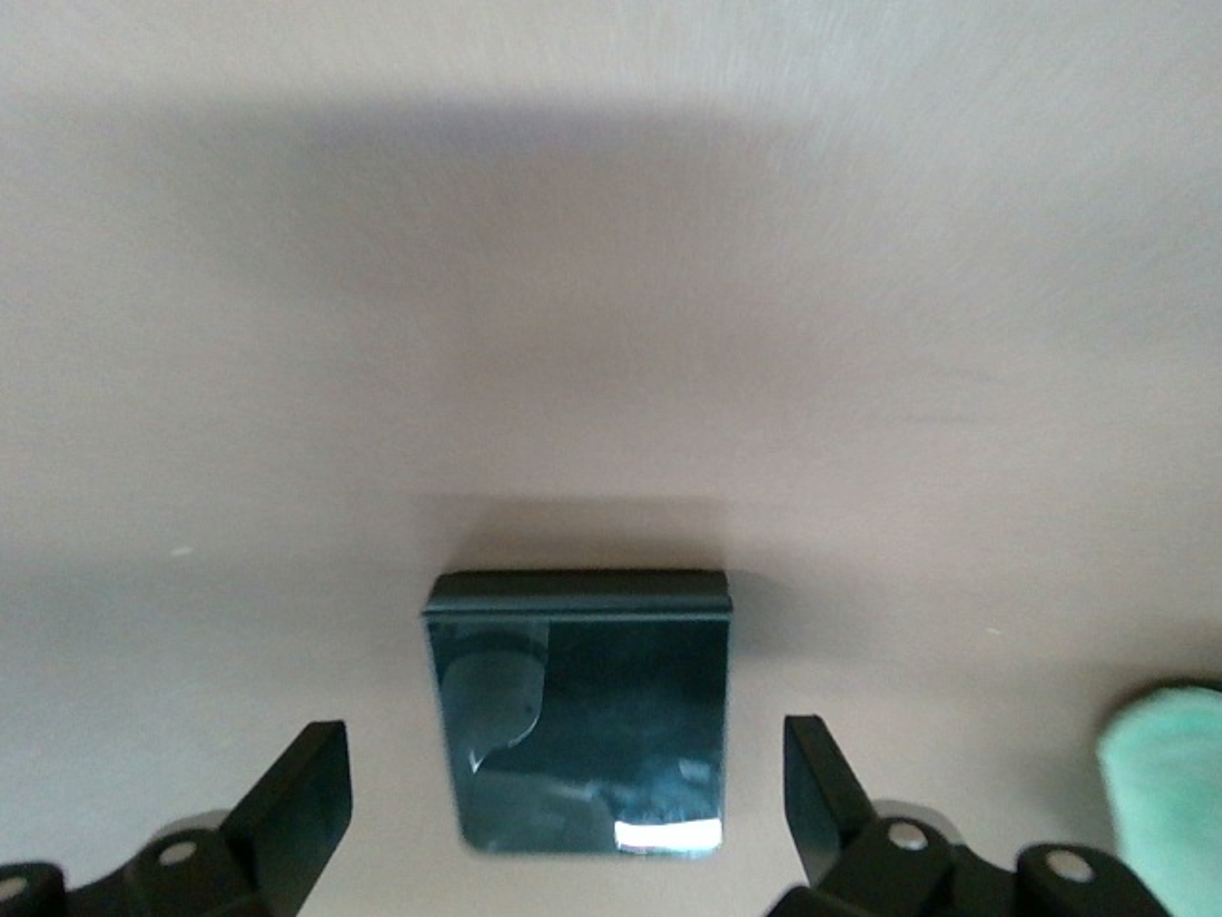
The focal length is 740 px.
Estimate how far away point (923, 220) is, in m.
0.138
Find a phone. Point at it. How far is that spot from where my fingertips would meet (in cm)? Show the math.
Where the fingertips would meet: at (567, 730), depth ≈ 16.4 cm
Phone: at (585, 709), depth ≈ 17.0 cm
Ahead = object depth − fingertip depth = 17.0 − 16.4 = 0.6 cm
Right of the fingertips ≈ 0.4 cm
Down from the fingertips ≈ -0.3 cm
Distance = √(ahead² + right² + down²) = √(0.6² + 0.4² + (-0.3)²) = 0.8 cm
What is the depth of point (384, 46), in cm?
12.9
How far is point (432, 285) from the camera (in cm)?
14.6
